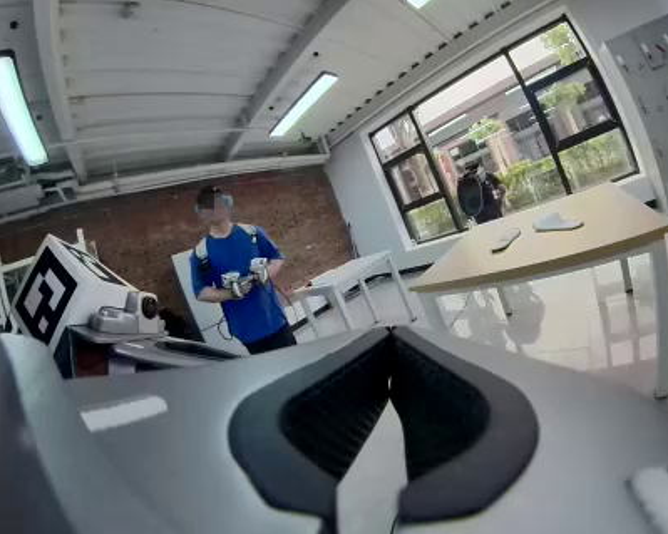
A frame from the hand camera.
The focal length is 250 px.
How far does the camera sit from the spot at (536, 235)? 0.846 meters
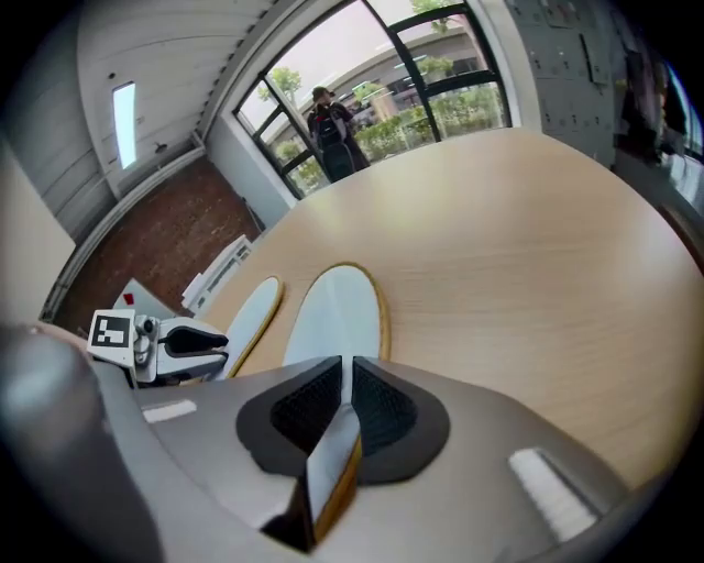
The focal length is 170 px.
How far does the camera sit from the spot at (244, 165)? 2.310 meters
